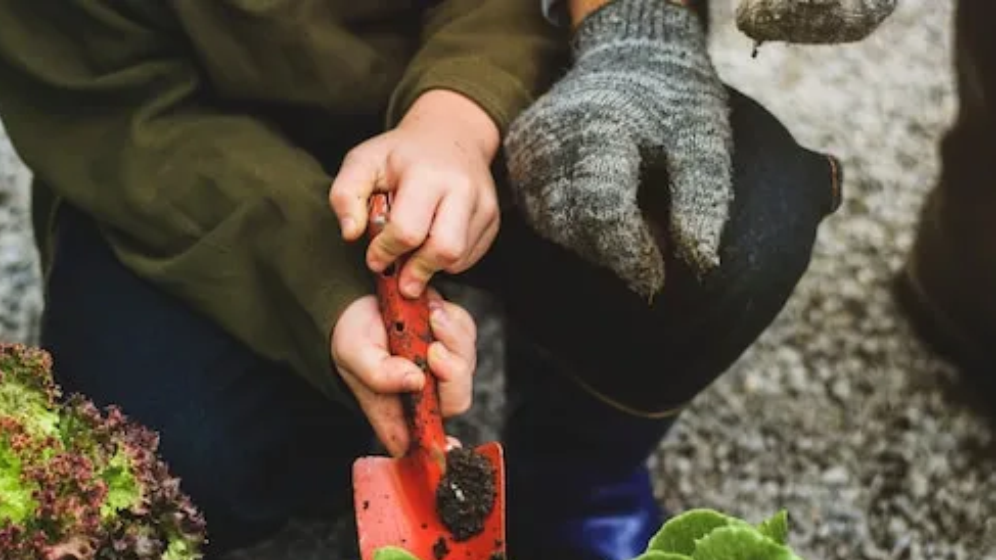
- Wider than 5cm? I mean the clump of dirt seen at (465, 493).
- No.
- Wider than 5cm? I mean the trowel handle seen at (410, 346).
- No.
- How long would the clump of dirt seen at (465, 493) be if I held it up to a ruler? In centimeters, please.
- About 5.1cm.
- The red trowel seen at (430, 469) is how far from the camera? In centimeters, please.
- About 116.2cm.
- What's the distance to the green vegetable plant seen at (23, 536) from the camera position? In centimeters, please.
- About 102.9cm.
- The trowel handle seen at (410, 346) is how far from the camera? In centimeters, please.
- About 116.0cm.
